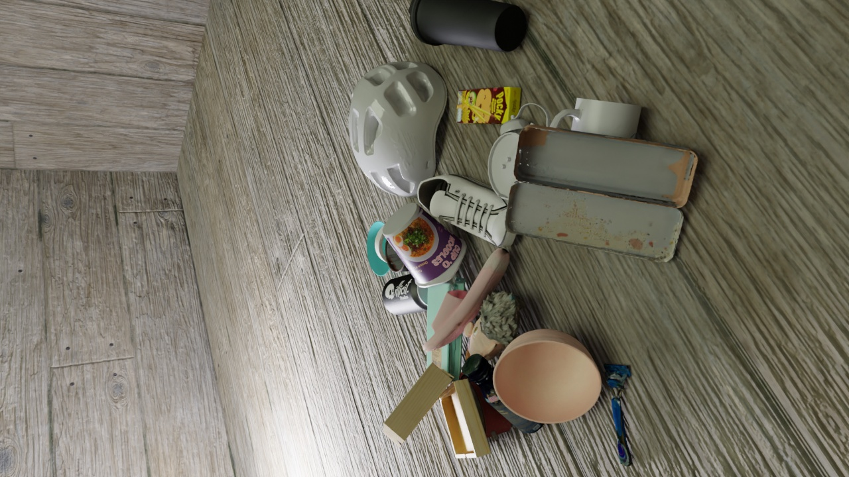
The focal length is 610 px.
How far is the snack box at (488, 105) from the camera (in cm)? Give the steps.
Opposite edges: (457, 105), (521, 105)
True span ≈ 11.1 cm
Apparent span = 521 - 457 = 64 px
Depth = focal length × true span / apparent span = 610 × 11.1 / 64 = 105.8 cm
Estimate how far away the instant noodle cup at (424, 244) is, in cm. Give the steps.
Opposite edges: (385, 222), (453, 277)
True span ≈ 16.1 cm
Apparent span = √((453 - 385)² + (277 - 222)²) = 87 px
Depth = focal length × true span / apparent span = 610 × 16.1 / 87 = 112.9 cm
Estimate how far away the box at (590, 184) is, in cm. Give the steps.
Opposite edges: (513, 165), (689, 198)
True span ≈ 22.6 cm
Apparent span = √((689 - 513)² + (198 - 165)²) = 179 px
Depth = focal length × true span / apparent span = 610 × 22.6 / 179 = 77.0 cm
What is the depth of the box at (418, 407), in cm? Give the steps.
Opposite edges: (382, 427), (483, 427)
True span ≈ 17.8 cm
Apparent span = 483 - 382 = 101 px
Depth = focal length × true span / apparent span = 610 × 17.8 / 101 = 107.5 cm
